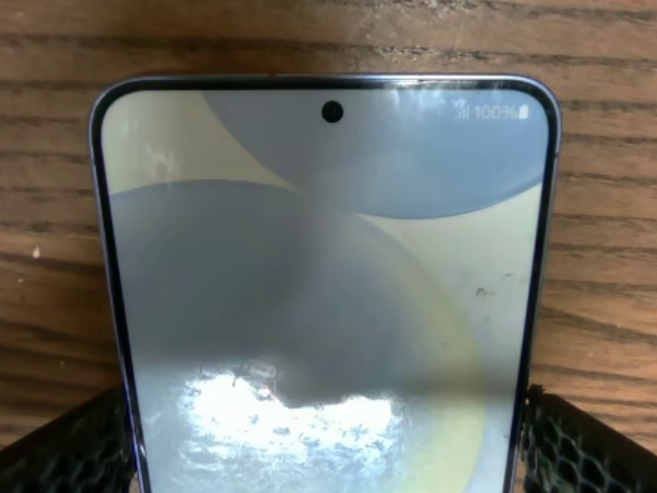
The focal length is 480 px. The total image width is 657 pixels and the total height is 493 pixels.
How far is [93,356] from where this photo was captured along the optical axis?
93mm

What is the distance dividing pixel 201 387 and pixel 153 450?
0.018 metres

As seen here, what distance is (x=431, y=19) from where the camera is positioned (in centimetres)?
8.0

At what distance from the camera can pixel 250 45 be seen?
3.11 inches

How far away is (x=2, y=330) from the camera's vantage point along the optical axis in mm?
90

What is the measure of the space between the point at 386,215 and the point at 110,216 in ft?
0.159

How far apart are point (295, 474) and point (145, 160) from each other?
0.069 m

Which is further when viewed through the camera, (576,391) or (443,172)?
(576,391)

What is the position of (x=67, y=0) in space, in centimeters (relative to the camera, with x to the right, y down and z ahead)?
(-4.1, -3.9, 7.5)

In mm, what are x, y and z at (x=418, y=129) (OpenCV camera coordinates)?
(15, -20, 82)

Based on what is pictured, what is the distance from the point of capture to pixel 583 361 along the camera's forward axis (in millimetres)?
103

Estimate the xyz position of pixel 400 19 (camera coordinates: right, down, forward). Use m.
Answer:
(0.012, -0.038, 0.080)

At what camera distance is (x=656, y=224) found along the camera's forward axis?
0.309ft

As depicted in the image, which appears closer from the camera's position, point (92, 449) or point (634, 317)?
point (92, 449)

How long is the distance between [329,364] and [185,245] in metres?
0.035

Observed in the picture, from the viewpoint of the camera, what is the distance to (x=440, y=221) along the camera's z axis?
3.41 inches

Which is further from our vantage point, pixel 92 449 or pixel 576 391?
pixel 576 391

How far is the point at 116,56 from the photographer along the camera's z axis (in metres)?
0.078

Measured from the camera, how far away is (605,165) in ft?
0.294

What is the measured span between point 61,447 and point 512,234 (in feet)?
0.270
